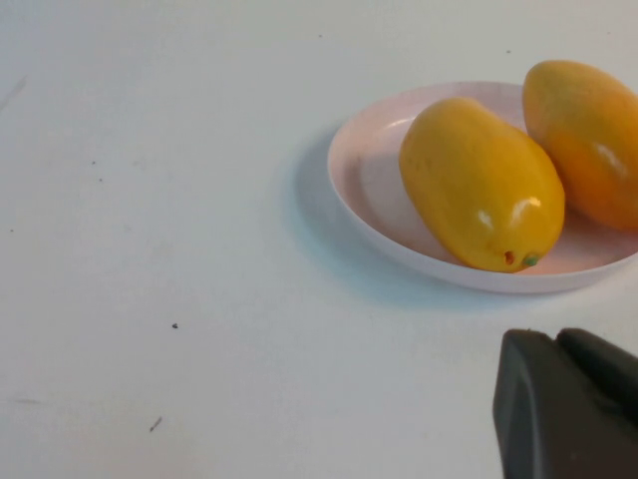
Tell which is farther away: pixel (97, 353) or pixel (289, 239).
Pixel (289, 239).
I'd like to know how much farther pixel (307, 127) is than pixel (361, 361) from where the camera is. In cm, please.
13.9 centimeters.
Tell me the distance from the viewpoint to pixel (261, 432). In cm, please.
23.7 centimeters.
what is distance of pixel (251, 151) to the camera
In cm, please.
38.1 centimeters.
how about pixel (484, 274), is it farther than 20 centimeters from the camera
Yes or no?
Yes.
